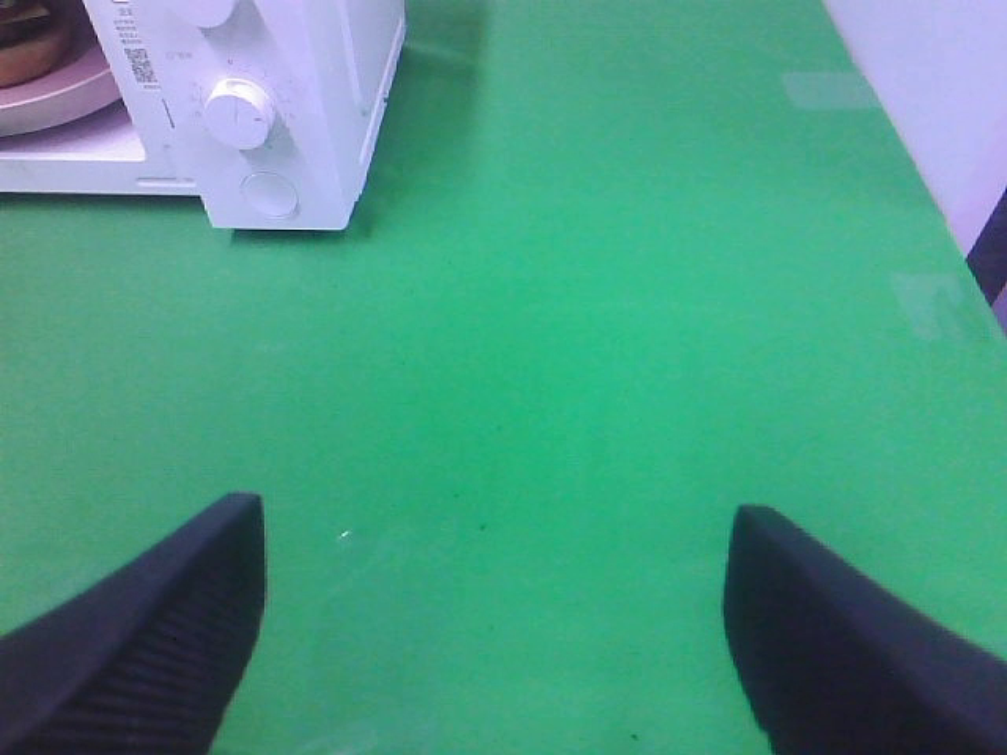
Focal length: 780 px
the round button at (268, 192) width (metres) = 0.034
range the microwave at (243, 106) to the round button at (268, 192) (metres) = 0.071
